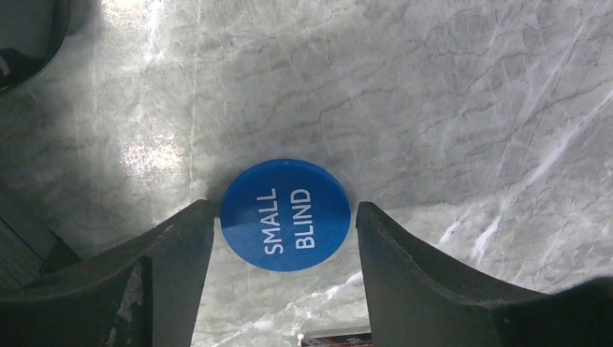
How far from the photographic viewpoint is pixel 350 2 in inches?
4.78

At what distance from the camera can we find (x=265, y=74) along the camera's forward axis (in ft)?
0.428

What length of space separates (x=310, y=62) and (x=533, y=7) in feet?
0.235

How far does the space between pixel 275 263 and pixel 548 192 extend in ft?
0.360

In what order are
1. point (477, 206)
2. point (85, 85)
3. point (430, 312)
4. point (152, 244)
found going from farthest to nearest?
point (477, 206) > point (85, 85) > point (152, 244) > point (430, 312)

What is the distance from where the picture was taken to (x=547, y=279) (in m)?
0.180

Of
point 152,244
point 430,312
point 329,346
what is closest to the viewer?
point 430,312

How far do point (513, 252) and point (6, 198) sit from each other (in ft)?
0.624

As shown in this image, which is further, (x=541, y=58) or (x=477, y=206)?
(x=477, y=206)

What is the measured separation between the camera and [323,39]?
4.97 inches

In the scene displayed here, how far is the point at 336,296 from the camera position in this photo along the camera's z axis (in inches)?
6.98

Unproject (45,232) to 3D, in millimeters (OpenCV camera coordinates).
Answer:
(-90, 20, 138)

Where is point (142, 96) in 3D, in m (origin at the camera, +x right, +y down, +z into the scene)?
(-0.054, -0.025, 0.131)

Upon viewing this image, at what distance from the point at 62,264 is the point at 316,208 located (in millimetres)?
91

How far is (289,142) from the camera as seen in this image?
142mm

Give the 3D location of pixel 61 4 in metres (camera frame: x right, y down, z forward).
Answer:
(-0.066, -0.046, 0.106)

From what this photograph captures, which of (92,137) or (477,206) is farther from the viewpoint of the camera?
(477,206)

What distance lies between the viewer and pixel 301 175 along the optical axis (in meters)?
0.145

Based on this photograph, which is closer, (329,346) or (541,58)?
(541,58)

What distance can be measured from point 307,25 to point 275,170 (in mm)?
50

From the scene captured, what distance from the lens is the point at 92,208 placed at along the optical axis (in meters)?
0.150

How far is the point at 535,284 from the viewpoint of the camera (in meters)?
0.181

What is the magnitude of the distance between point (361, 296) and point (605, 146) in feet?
0.362
